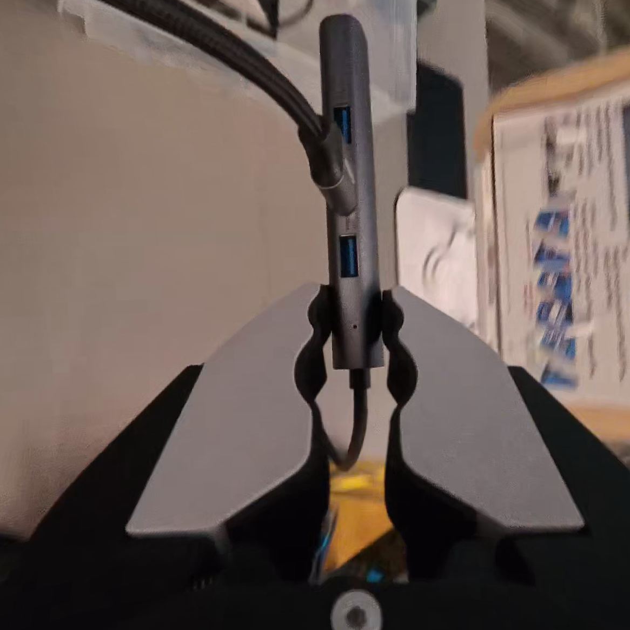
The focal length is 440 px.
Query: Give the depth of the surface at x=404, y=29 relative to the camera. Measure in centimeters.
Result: 44.2
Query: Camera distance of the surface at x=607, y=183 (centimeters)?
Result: 35.7
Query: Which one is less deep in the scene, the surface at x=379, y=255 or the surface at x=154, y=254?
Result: surface at x=154, y=254
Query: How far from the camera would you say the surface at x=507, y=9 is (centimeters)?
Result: 199.7
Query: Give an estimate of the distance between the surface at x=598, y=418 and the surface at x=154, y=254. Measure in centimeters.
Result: 41.0
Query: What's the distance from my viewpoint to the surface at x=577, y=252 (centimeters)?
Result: 36.8
